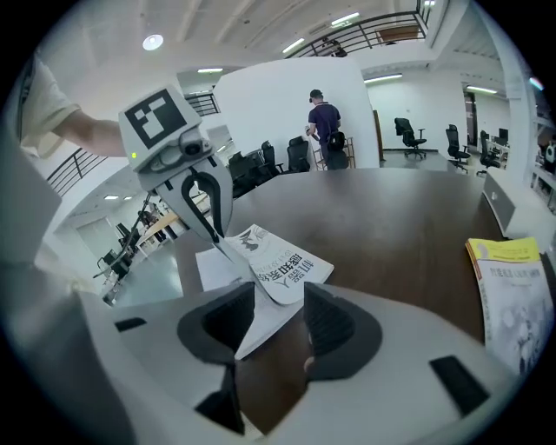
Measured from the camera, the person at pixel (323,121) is 5.0ft away.
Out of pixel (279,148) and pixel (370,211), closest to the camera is pixel (370,211).
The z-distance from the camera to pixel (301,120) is 7.5ft.
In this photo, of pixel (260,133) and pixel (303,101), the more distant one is pixel (260,133).
